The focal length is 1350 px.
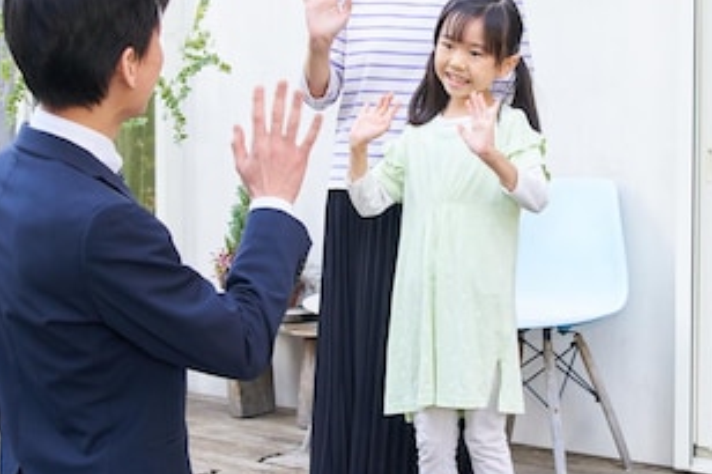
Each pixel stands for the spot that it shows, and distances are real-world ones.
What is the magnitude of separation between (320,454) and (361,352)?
0.23 metres

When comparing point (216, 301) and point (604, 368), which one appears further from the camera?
point (604, 368)

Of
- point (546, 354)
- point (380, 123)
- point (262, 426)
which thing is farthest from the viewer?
point (262, 426)

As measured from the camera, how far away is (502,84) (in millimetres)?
2661

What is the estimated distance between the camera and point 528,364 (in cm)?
383

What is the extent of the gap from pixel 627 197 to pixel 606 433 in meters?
0.66

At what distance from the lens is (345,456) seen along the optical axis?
2782mm

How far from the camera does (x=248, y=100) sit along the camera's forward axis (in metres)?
4.53

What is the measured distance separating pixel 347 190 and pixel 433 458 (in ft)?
1.82

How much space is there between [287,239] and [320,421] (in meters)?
1.28

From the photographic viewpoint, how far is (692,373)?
3.51 m

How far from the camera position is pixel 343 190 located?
2.77m

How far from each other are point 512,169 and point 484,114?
118mm

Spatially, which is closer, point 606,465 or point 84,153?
point 84,153

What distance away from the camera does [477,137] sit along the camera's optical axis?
2343 mm

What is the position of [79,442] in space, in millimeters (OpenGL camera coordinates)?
(-303, -226, -1500)

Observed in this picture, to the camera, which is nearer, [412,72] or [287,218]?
[287,218]

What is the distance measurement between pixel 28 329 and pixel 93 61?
0.30 metres

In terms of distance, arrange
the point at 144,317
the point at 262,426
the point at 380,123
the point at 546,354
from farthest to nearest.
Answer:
the point at 262,426 > the point at 546,354 > the point at 380,123 > the point at 144,317

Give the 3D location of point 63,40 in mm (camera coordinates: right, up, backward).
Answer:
(-316, 213, -1466)

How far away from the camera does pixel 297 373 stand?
4.45 m

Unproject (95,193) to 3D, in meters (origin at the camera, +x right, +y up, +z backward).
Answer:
(-0.28, 0.05, -1.48)

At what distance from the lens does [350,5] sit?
8.70ft
